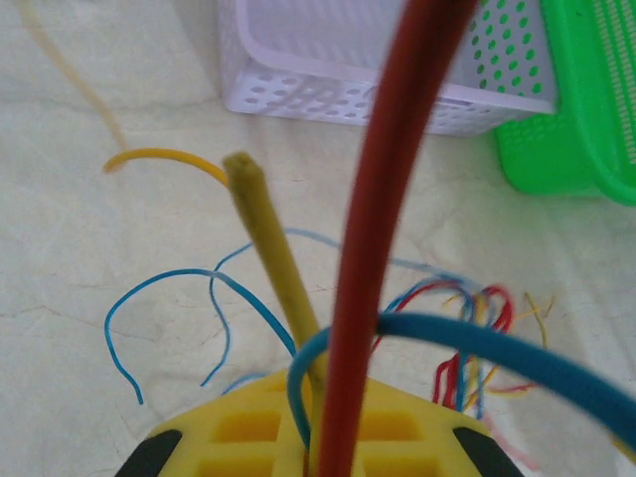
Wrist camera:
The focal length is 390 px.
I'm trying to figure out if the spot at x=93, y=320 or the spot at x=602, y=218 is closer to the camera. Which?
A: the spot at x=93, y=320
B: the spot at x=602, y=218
A
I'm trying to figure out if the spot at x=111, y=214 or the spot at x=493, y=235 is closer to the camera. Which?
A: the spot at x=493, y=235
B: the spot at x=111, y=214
B
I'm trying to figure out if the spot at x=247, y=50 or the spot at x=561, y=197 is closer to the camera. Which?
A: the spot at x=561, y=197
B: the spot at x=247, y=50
B
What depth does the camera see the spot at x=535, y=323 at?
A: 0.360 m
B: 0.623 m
A
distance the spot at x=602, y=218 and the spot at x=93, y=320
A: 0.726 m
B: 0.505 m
B
